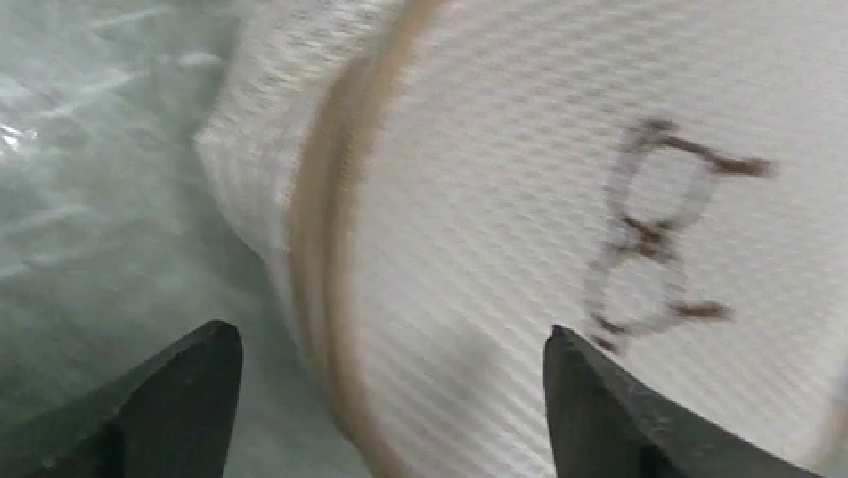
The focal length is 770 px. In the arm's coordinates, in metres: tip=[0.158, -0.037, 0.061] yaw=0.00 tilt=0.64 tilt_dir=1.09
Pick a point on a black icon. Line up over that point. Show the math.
Black icon: at (633, 172)
Spot straight below the gripper: (385, 330)
Gap right in the image ≈ 0.059 m
Gap up in the image ≈ 0.027 m
Image right, in the arm's axes = (cos(yaw), sin(yaw)) = (cos(0.00), sin(0.00)) = (1.000, 0.000)
Image up, in the arm's axes = (-sin(yaw), cos(yaw)) = (0.000, 1.000)
Move = gap right × image right + gap up × image up = 0.059 × (1.000, 0.000) + 0.027 × (0.000, 1.000) = (0.059, 0.027) m
New position = tip + move = (0.158, -0.037) + (0.059, 0.027) = (0.217, -0.010) m
Length of the move = √(0.059² + 0.027²) = 0.065 m
Lined up before moving (within 0.02 m)? 0.065 ≥ 0.02, so no
